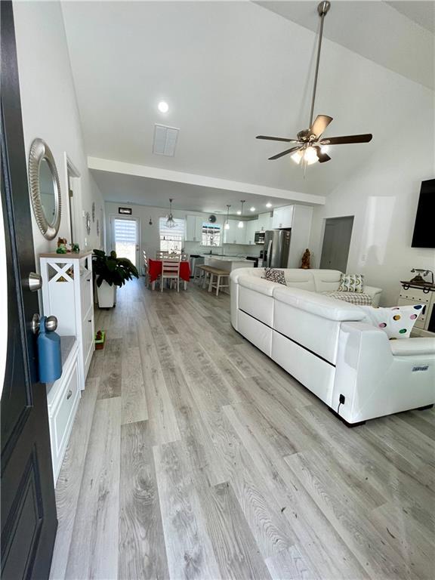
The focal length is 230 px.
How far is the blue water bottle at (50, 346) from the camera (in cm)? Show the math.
Edges: (46, 316), (50, 384)
True size: about 20.5 cm
Size in the image = sqrt((50 - 46)^2 + (384 - 316)^2) = 68 px
Distance from the camera = focal length * true size / size in the image = 230 * 20.5 / 68 = 69.3 cm
